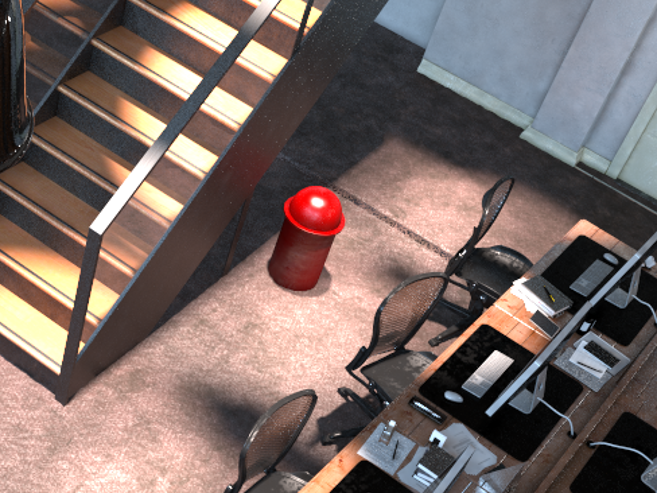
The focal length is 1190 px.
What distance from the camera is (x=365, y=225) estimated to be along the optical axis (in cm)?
885

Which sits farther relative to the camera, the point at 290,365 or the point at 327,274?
the point at 327,274

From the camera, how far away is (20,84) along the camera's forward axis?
1.95m

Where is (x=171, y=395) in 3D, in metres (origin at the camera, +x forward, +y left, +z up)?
(6.95, 0.92, -0.88)

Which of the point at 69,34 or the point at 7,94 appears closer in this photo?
the point at 7,94

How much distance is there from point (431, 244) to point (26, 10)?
3.66 m

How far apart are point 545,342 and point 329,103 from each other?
358 cm

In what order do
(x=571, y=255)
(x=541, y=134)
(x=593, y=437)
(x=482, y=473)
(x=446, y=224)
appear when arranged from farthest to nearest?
(x=541, y=134)
(x=446, y=224)
(x=571, y=255)
(x=593, y=437)
(x=482, y=473)

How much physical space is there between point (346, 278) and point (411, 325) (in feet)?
4.48

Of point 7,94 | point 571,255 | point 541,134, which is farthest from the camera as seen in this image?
point 541,134

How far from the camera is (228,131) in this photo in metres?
6.69

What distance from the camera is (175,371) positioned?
7121 millimetres

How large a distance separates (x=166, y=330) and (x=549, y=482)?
8.38 feet

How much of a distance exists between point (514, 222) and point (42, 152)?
3953 millimetres

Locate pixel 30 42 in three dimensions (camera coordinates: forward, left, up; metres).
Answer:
(6.62, 1.65, 1.13)

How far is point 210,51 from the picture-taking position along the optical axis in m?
7.10

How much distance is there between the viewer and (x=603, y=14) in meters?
9.73

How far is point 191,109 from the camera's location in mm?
6090

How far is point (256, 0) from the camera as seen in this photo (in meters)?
7.10

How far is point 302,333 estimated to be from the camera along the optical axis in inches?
304

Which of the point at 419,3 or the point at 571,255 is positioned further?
the point at 419,3

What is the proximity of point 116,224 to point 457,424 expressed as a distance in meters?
2.09

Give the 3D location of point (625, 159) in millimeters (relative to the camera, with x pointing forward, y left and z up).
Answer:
(10262, -2434, 701)
